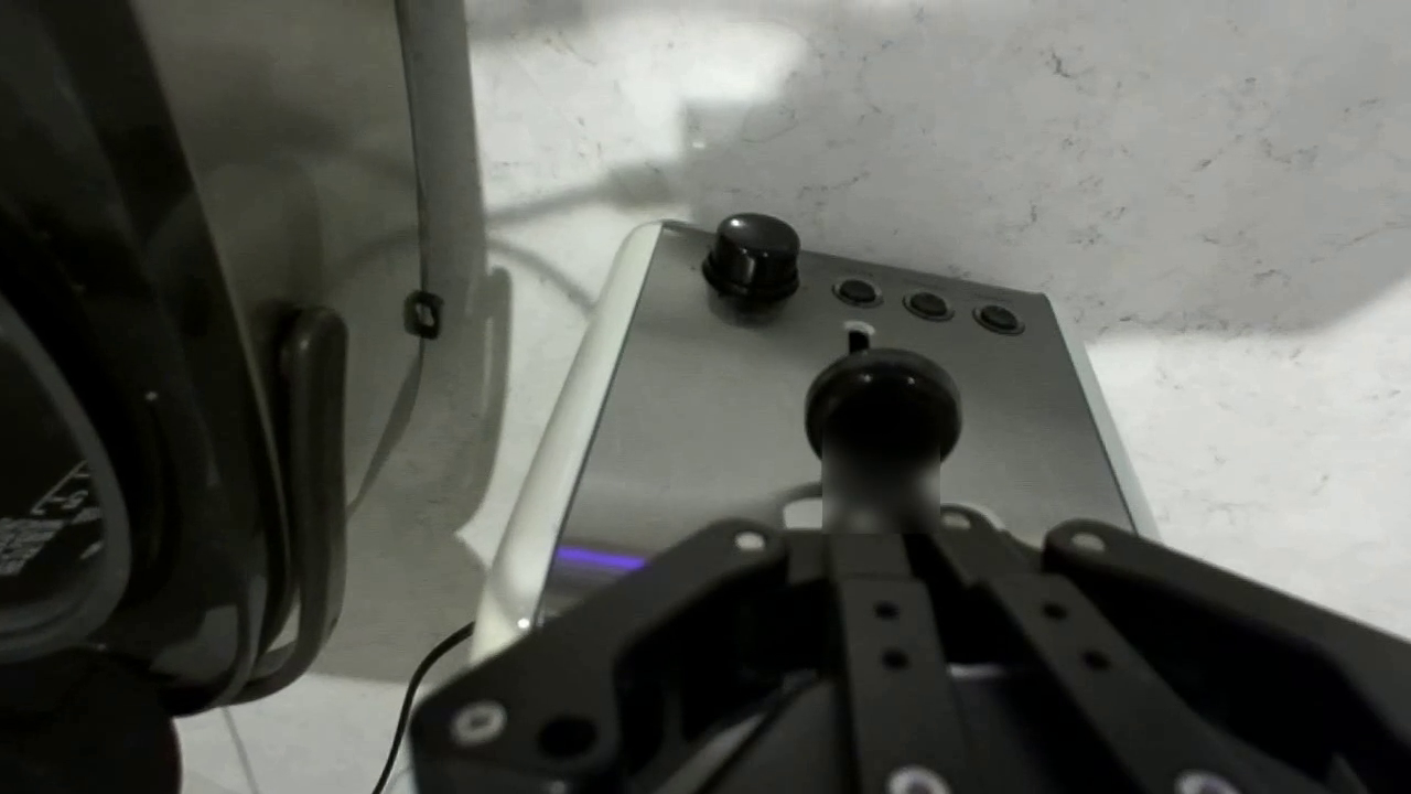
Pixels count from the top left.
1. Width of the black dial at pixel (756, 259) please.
26 mm
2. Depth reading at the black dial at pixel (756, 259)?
230 mm
